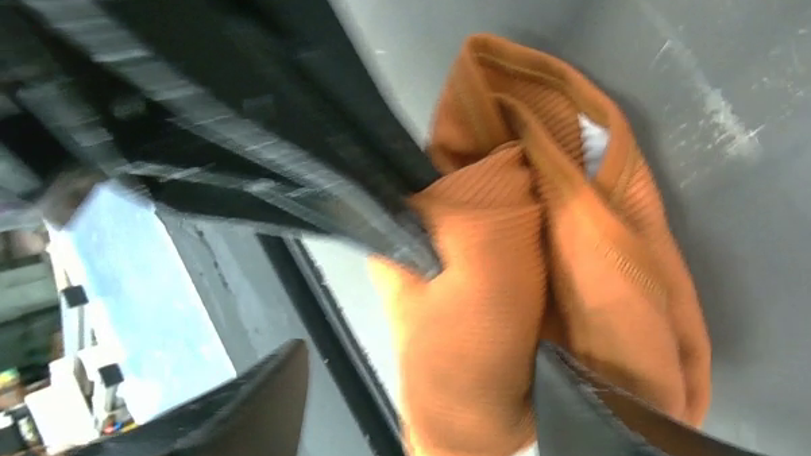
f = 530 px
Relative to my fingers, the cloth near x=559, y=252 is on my right.
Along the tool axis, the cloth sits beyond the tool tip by 9mm.
